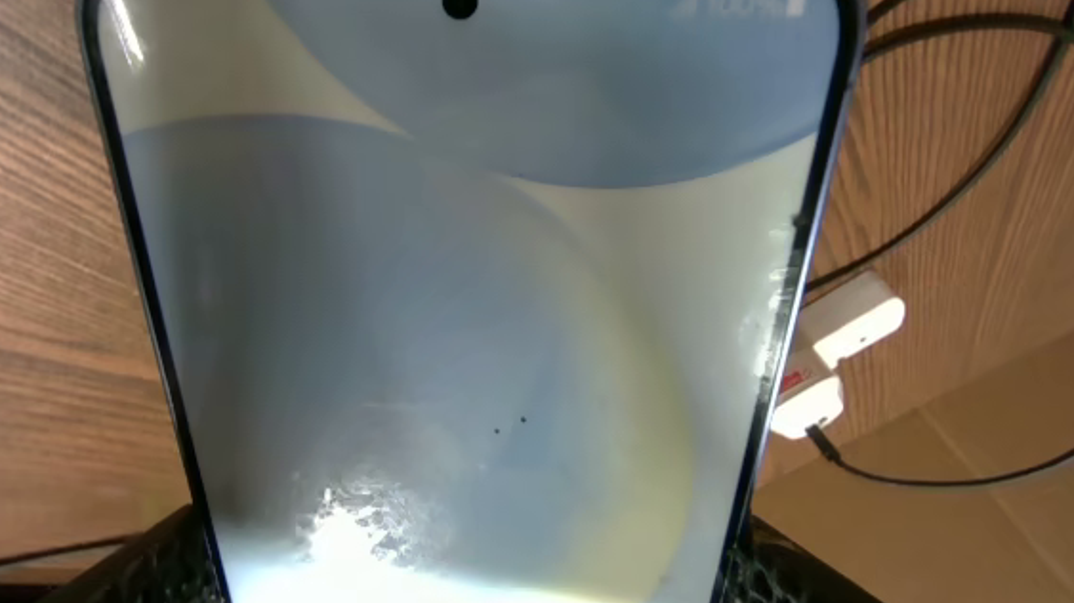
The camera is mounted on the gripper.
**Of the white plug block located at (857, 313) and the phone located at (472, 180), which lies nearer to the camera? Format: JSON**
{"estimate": "phone"}

